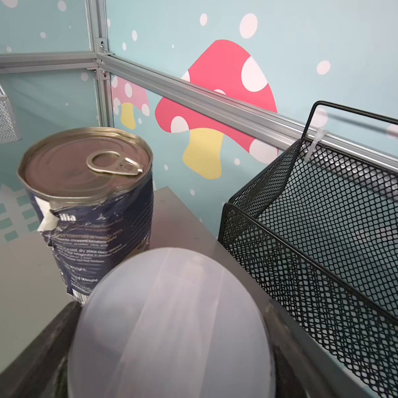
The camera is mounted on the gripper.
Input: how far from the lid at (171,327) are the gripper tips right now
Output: 1.1 cm
